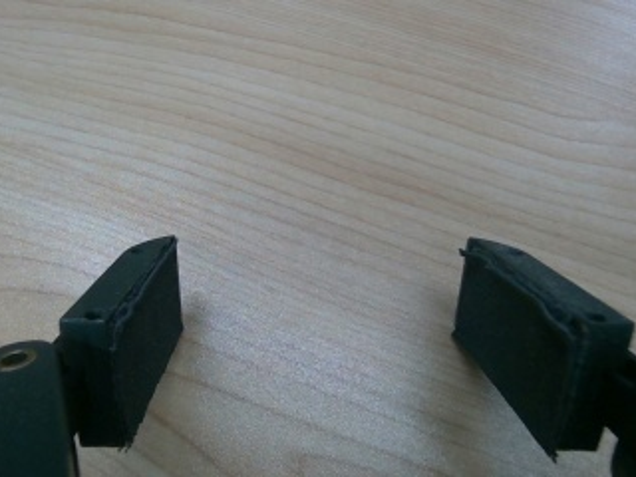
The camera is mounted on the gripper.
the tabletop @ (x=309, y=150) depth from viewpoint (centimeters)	13.3
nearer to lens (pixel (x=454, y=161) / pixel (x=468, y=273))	pixel (x=468, y=273)
